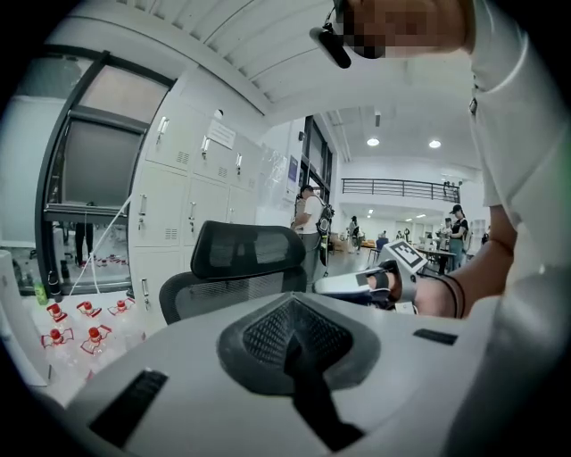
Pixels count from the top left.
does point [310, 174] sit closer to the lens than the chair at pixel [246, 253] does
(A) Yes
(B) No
B
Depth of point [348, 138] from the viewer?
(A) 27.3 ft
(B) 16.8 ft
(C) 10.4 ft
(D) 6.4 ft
B
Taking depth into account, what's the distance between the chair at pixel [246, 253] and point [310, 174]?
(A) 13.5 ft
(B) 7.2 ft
A
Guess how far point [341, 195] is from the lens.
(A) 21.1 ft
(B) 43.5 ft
A
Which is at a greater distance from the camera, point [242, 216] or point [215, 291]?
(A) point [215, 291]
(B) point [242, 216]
B
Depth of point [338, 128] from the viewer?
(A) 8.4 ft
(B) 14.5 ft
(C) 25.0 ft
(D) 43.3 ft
B
